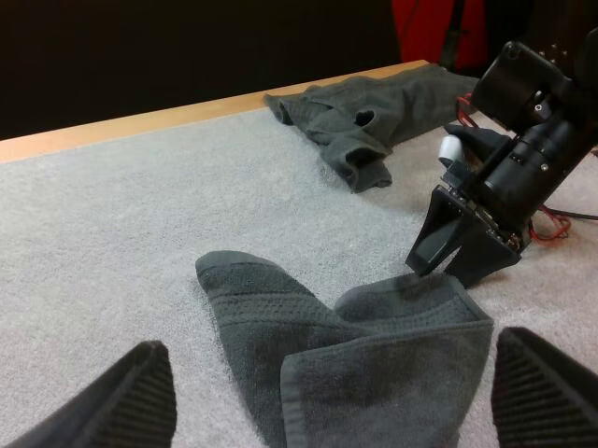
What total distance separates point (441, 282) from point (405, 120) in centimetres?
30.4

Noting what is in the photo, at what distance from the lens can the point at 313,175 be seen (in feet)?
2.235

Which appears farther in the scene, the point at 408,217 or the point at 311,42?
the point at 311,42

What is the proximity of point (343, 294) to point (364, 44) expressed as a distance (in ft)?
3.420

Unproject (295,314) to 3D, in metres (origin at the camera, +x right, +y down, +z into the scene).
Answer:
(-0.012, 0.064, 0.458)

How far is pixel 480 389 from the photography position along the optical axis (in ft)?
1.494

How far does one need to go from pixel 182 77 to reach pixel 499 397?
116.0 cm

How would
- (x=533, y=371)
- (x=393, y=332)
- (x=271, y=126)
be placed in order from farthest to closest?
(x=271, y=126) → (x=393, y=332) → (x=533, y=371)

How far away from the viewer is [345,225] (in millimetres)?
609

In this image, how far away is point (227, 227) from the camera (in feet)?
1.956

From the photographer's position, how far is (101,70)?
1075 millimetres

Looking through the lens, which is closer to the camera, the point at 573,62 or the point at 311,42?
the point at 573,62

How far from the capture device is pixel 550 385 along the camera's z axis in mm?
82

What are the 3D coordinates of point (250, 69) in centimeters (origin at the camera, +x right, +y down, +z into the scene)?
(-13.0, -36.1, 125.0)

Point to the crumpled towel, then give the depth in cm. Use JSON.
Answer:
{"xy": [281, 317], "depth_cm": 45.4}

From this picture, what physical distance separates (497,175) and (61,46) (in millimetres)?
870

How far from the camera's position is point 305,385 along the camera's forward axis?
42.2cm

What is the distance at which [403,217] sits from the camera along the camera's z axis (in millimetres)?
627
